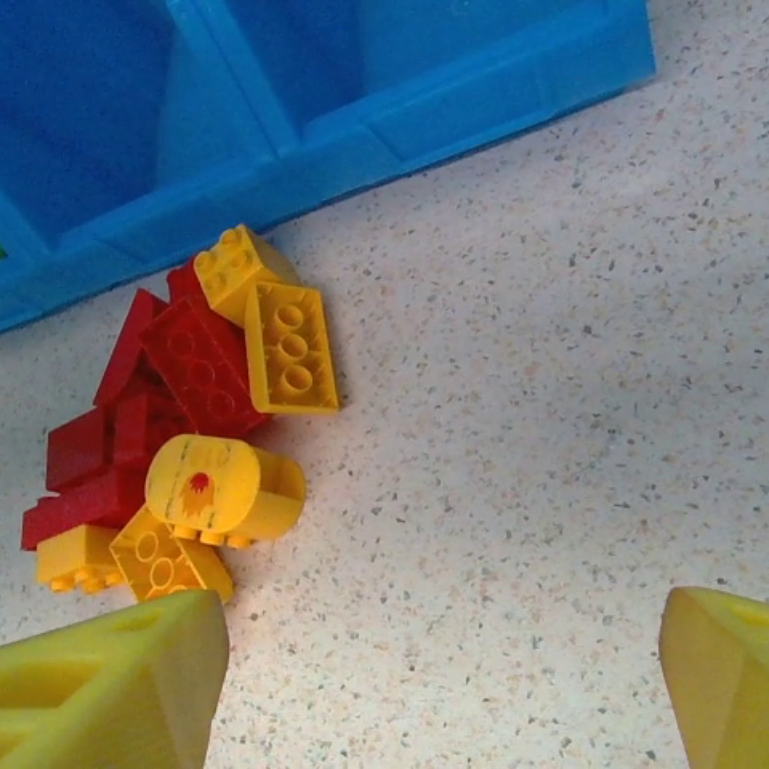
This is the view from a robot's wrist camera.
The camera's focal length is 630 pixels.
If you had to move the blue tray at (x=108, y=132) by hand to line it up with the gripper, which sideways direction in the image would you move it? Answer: right
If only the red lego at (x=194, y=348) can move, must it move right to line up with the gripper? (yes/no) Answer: yes
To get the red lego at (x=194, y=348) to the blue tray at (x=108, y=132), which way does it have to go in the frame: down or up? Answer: up
